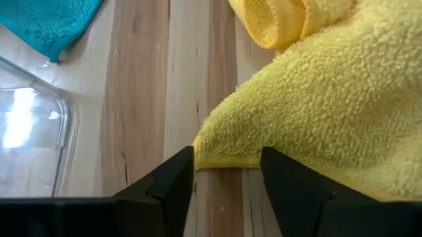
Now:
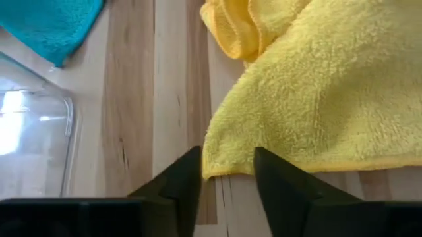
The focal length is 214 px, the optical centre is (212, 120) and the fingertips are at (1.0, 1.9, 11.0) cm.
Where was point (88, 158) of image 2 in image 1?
[83, 175]
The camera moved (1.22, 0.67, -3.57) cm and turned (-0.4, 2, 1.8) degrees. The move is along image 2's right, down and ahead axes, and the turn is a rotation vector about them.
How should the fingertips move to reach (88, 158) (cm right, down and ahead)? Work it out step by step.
Same point in image 1: (83, 175)
Lens distortion: small
With the camera's turn undone = (83, 175) rotated by (0.4, -2, -1.8) degrees = (75, 179)
Shift in y = 179 − 158 = 21 px
Pixels from centre = 179 − 120 = 59 px
Depth = (focal length × move down − pixels from centre × move ahead) / shift = (214 × 0.67 − 59 × (-3.57)) / 21 = (143.38 − (-210.63)) / 21 = 354.01 / 21 = 16.9 cm
Right of the camera = (x − centre x) × depth / focal length = (88 − 212) × 16.9 / 214 = -9.8 cm
Down from the camera = (y − centre y) × depth / focal length = (158 − 120) × 16.9 / 214 = 3.0 cm
From the fingertips = (right, down, depth) − fingertips = (-9.8, 3.0, 16.9) − (1.0, 1.9, 11.0) = (-10.8, 1.1, 5.9) cm
Would closing now pinch that exact spot? no
